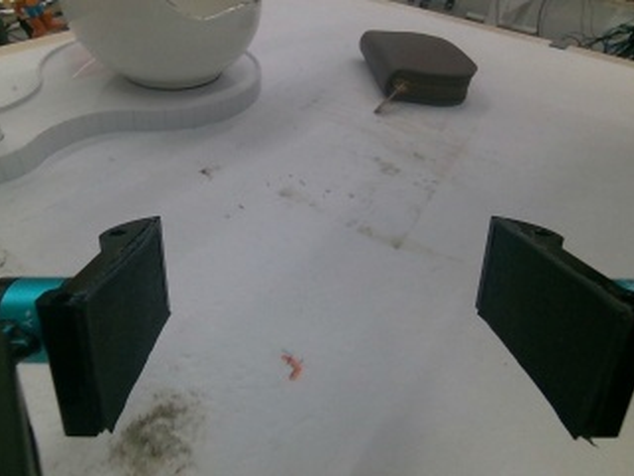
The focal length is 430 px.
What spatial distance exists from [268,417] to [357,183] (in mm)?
159

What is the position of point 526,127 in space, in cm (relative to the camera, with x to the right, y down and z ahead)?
(17.1, -9.0, 36.6)

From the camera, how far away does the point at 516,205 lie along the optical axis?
0.274 meters

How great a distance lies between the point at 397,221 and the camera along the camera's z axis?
24.5 centimetres

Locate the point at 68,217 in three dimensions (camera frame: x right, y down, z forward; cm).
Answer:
(-12.7, -1.1, 21.0)

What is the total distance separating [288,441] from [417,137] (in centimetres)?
24.6

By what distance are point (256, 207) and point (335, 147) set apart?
0.089 meters

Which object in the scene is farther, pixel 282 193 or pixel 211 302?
pixel 282 193

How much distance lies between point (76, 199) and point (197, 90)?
13.2 cm

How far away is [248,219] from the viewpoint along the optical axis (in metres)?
0.228

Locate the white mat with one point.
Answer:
(341, 298)

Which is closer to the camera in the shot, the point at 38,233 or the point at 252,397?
the point at 252,397

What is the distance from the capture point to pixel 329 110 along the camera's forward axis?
34.4 centimetres

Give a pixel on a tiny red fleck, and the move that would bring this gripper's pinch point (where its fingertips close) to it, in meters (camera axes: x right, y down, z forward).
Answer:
(292, 363), offset (-0.011, 0.041, 0.052)

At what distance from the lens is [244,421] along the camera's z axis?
14.7cm

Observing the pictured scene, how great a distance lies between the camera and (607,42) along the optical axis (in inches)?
101.60

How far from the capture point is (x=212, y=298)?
0.185m

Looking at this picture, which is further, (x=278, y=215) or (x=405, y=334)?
(x=278, y=215)

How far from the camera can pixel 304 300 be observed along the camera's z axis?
7.53 inches
